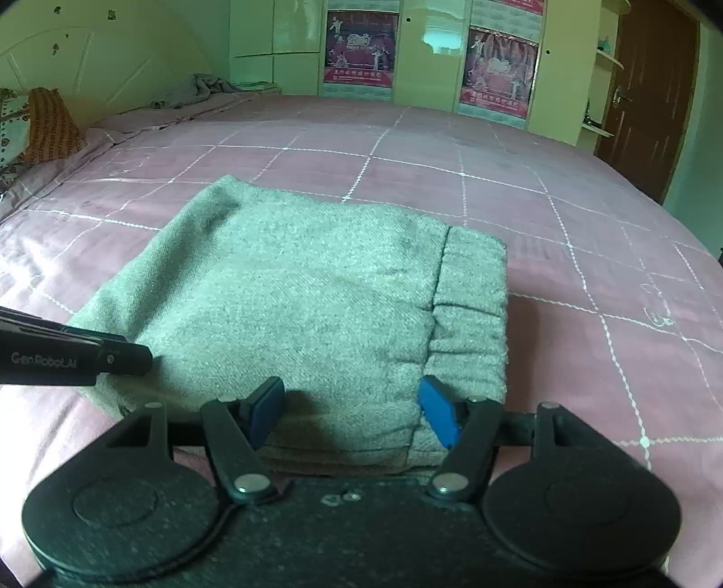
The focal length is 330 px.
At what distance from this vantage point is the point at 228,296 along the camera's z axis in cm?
19.3

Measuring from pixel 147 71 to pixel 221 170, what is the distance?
114.7cm

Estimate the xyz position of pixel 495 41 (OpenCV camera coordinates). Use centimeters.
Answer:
(73.5, -134.3, 119.9)

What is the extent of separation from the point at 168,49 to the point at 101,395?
65.72 inches

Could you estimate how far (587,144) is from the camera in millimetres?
1621

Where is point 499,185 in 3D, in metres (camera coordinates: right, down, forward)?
(0.234, -0.191, 0.475)

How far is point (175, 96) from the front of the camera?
0.984 meters

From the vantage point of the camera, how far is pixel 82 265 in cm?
27.3

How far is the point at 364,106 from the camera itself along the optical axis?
1.003 metres

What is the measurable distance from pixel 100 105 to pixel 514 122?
6.373 ft

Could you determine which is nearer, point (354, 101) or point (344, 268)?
point (344, 268)

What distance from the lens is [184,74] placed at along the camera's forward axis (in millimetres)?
1207

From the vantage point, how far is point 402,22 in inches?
49.41

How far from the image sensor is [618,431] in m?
0.171

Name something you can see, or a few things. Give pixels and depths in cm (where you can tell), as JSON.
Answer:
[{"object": "crumpled grey cloth", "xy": [199, 91], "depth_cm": 103.0}, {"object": "elastic waistband", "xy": [470, 308], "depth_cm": 17.3}, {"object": "brown door", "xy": [651, 91]}]

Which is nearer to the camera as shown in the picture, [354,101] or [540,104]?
[354,101]

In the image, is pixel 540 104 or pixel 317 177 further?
pixel 540 104

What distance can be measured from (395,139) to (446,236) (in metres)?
0.484
